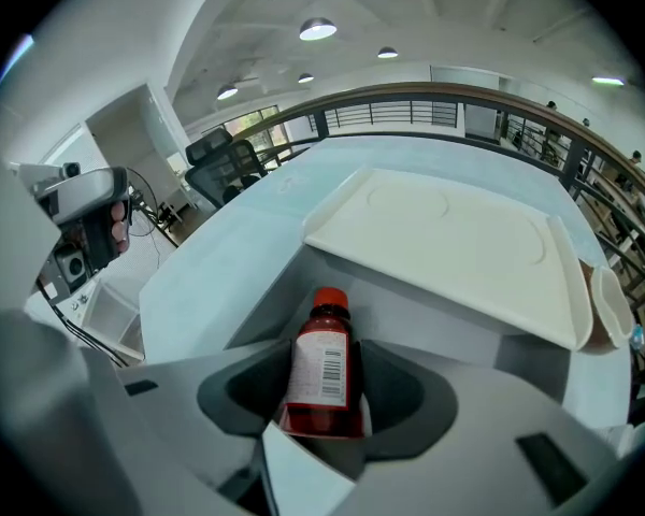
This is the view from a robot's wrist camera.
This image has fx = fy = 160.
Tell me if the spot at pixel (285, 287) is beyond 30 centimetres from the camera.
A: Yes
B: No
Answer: B
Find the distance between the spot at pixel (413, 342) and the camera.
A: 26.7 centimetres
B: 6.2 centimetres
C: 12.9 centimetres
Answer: C
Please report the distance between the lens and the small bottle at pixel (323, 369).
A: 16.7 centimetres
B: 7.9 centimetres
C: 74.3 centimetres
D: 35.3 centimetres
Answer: B
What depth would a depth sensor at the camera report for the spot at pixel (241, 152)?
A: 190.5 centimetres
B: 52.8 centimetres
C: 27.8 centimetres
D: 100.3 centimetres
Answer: D
